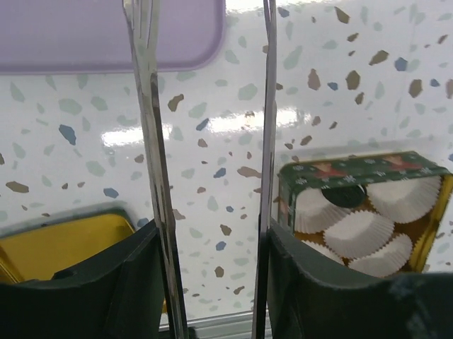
Input: How far left/right must the TCP travel to sit in line with the purple tray at (54, 37)?
Output: left: 137 mm
Input: Estimate the camera's range to the purple tray at (54, 37).
Output: 225 mm
